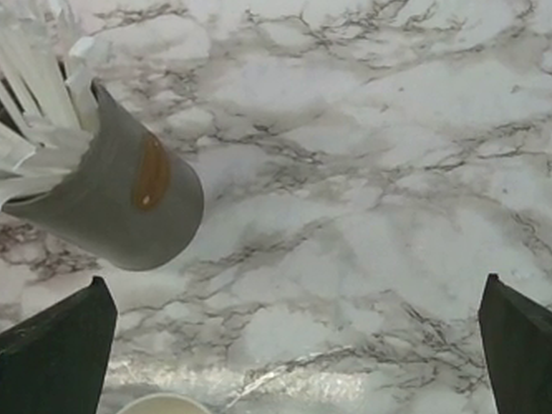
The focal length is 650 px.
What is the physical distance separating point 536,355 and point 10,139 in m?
0.413

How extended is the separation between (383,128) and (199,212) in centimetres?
16.5

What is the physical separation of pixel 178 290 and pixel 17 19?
0.235 m

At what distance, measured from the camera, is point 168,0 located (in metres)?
0.640

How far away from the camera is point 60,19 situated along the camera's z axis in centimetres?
37.3

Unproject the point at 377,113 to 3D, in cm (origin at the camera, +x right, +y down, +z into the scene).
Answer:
(8.3, -7.6, 52.8)

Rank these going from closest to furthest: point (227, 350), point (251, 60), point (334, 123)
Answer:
point (227, 350)
point (334, 123)
point (251, 60)

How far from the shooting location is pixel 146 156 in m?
0.460

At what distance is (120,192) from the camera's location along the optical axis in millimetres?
443

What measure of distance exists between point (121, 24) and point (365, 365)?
40.7 centimetres

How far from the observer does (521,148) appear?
18.89 inches

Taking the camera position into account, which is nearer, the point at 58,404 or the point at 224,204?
the point at 58,404

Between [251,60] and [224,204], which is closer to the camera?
[224,204]

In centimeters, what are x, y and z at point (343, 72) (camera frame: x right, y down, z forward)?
(5.8, -11.4, 55.1)

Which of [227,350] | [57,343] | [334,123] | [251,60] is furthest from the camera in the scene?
[251,60]

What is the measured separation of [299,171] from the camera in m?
0.532

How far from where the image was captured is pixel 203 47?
0.607 m

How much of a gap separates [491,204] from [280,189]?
0.166m

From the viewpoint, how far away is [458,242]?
0.471 metres

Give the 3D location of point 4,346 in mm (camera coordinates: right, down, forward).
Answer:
(-44, 23, 108)

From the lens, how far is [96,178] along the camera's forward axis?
41.8 centimetres

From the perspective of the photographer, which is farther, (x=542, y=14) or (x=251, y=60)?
(x=251, y=60)

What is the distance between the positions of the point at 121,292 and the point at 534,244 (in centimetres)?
32.8
